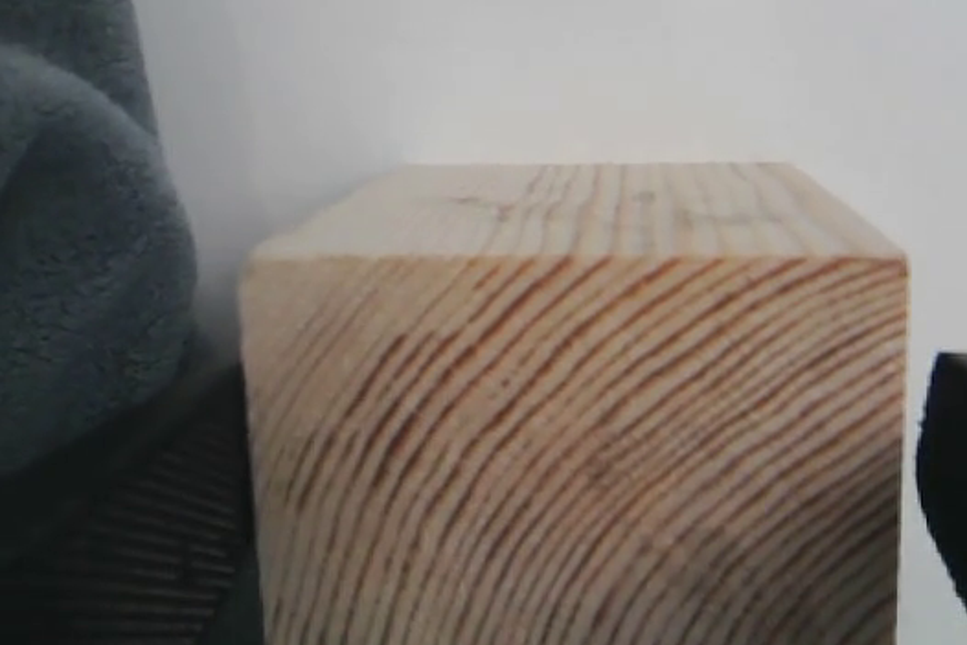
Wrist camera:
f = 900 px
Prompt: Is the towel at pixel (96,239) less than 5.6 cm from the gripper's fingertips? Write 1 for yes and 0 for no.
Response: 0

